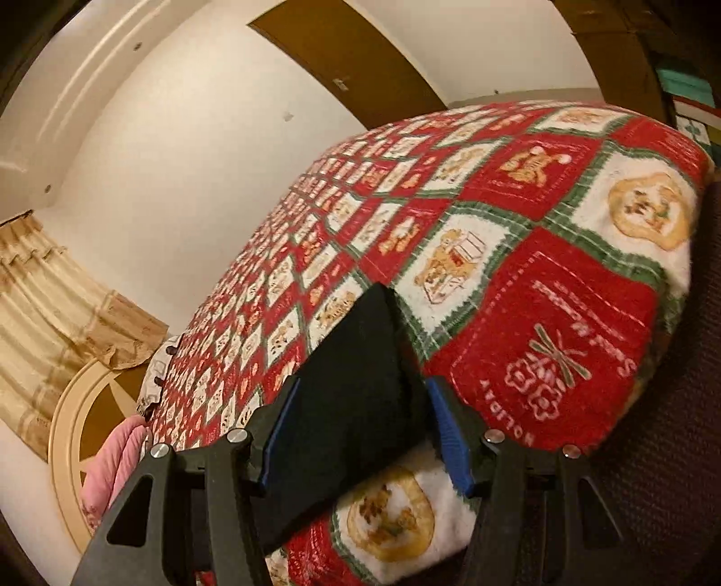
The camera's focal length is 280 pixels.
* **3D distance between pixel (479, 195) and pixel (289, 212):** 0.95 meters
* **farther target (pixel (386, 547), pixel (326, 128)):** pixel (326, 128)
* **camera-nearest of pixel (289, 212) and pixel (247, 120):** pixel (289, 212)
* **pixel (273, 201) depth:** 2.22 meters
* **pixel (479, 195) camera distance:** 0.17 meters
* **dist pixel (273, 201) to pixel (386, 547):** 2.51 meters
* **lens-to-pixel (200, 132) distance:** 1.70 meters
